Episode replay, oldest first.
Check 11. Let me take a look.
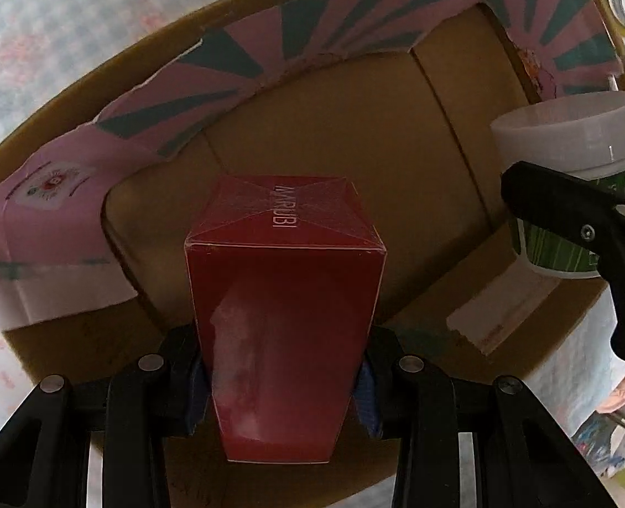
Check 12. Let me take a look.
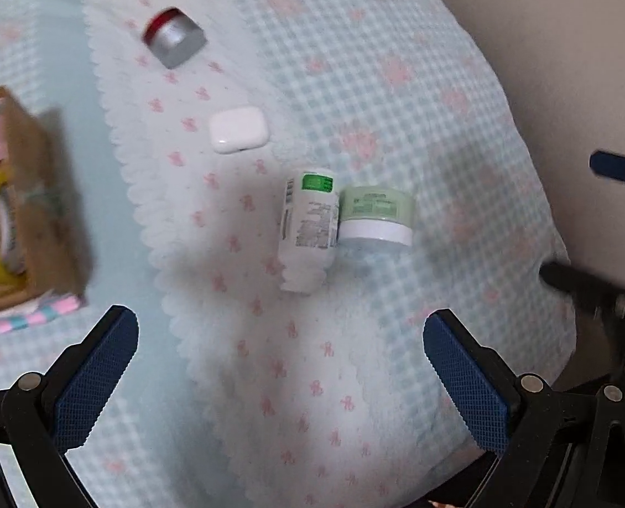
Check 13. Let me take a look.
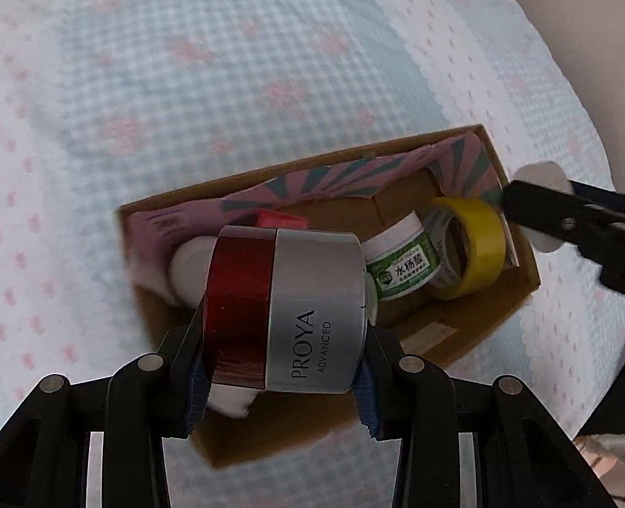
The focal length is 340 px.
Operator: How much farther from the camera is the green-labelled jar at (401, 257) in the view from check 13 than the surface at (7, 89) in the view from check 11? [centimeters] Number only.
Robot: 14.2
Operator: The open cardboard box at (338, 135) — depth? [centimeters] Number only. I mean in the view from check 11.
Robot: 17.7
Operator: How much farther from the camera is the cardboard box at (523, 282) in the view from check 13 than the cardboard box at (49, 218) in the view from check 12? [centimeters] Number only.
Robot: 6.8
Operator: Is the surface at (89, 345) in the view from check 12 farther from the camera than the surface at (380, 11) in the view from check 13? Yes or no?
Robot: No
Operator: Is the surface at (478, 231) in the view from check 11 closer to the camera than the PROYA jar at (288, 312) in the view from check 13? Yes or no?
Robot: No
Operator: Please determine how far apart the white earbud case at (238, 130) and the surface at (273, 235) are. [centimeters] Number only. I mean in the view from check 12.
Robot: 10.2
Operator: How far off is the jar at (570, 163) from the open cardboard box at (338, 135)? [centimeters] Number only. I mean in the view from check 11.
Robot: 12.4
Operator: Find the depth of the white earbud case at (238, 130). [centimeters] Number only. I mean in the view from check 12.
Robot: 29.1
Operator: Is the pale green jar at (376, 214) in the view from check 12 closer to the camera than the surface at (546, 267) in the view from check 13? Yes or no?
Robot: Yes
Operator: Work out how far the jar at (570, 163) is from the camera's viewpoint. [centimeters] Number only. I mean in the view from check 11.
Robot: 7.9
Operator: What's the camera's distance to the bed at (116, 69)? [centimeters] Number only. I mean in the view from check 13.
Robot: 27.1
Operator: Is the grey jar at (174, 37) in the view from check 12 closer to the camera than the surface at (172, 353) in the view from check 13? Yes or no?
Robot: No
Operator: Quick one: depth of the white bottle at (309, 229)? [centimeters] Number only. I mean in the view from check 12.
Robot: 27.5
